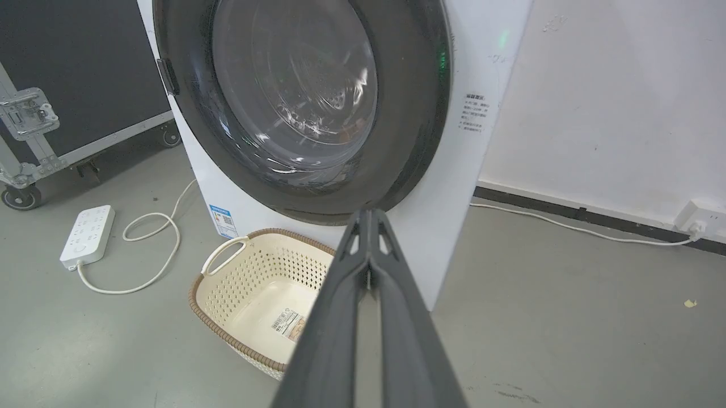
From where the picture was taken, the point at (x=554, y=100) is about 759 mm away.
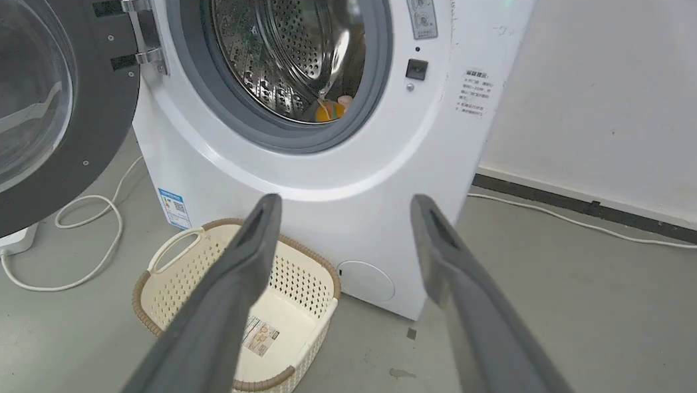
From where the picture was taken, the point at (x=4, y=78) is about 314 mm away.
